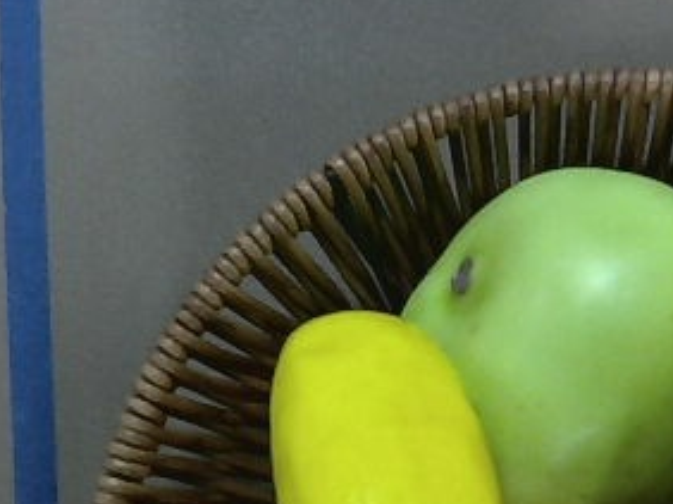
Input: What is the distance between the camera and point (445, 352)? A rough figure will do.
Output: Roughly 8 inches from the viewpoint.
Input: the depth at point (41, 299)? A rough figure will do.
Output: Estimated at 10 inches.
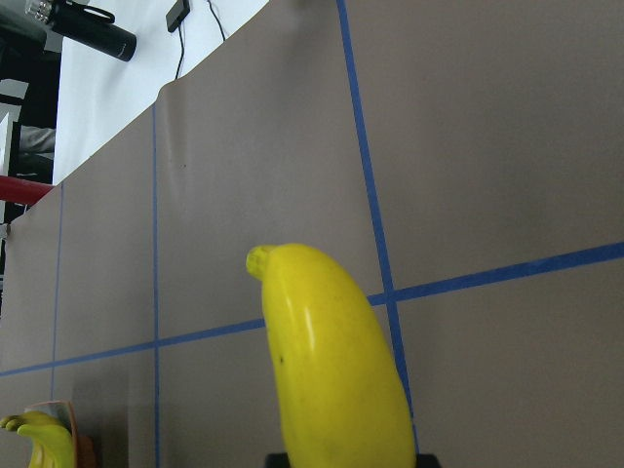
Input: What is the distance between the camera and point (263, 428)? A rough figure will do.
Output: Roughly 19 inches from the viewpoint.
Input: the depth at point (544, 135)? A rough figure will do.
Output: Estimated at 13 inches.
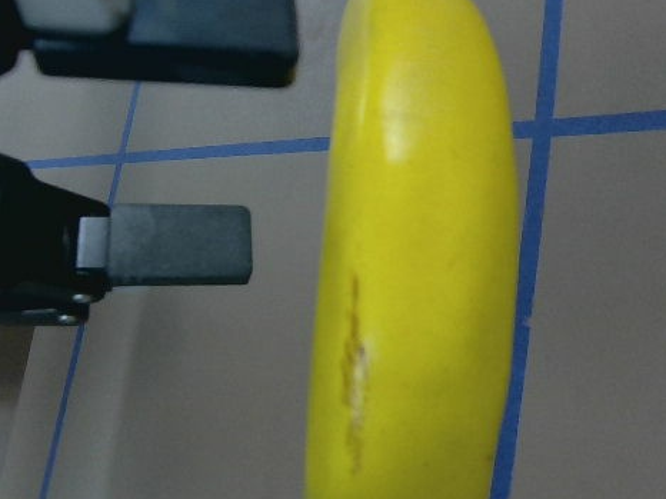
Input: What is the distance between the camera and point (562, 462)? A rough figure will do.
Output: Roughly 12 inches from the viewpoint.
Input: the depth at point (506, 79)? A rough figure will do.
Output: Estimated at 15 inches.
